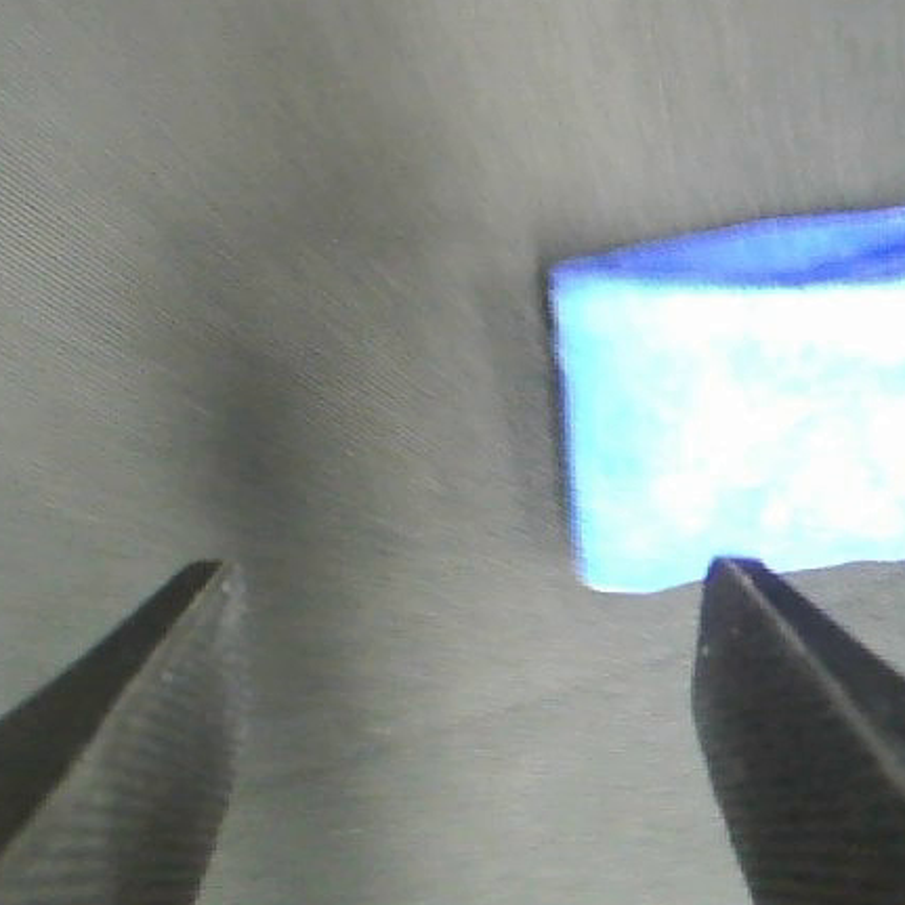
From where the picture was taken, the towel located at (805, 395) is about 34.5cm away.
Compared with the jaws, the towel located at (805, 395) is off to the right.
